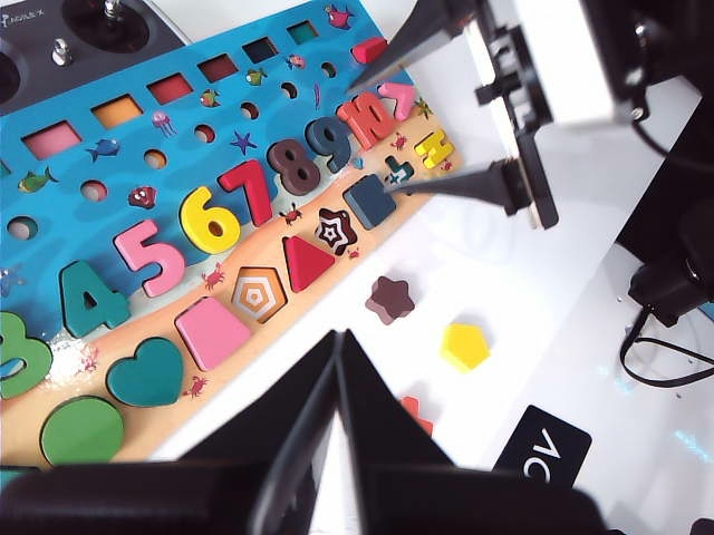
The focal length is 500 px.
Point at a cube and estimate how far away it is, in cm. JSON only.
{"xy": [369, 202], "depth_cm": 40.2}
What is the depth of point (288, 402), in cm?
8.2
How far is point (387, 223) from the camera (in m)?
0.417
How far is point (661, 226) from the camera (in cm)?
59.5
